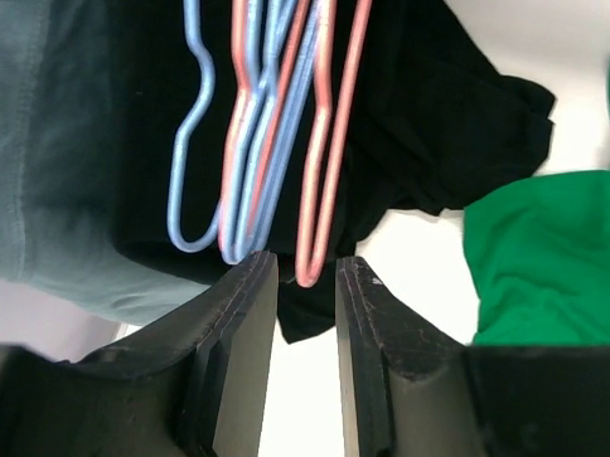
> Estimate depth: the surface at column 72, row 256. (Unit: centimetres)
22.5 centimetres.
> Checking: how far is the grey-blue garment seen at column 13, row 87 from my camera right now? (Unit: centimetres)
18.1 centimetres.
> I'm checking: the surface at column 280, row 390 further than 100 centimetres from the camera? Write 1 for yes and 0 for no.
0
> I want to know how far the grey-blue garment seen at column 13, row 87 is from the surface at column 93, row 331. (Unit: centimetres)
46.9 centimetres.
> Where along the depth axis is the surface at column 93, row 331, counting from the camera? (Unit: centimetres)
59.3 centimetres.
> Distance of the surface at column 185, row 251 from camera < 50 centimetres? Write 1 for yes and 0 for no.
1
